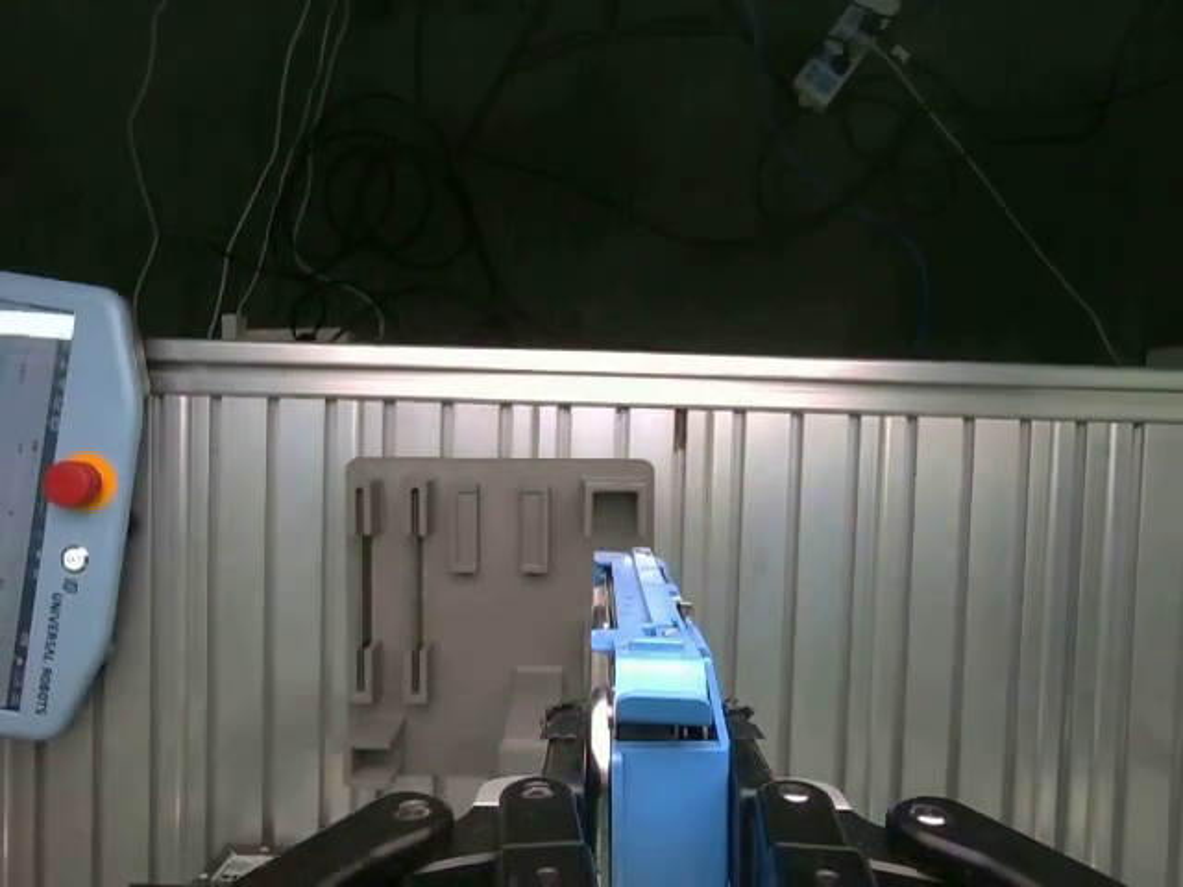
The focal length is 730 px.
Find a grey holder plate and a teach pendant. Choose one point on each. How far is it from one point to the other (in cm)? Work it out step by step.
Grey holder plate: at (500, 608), depth ≈ 49.2 cm
Teach pendant: at (56, 520), depth ≈ 46.0 cm
Offset in the image plane ≈ 28.6 cm
Depth offset = 49.2 − 46.0 = 3.2 cm
Total distance = √(offset in the image plane² + depth offset²) = √(28.6² + 3.2²) = 28.8 cm
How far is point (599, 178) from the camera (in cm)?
129.8
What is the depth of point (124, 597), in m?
0.499
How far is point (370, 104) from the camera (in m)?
1.306
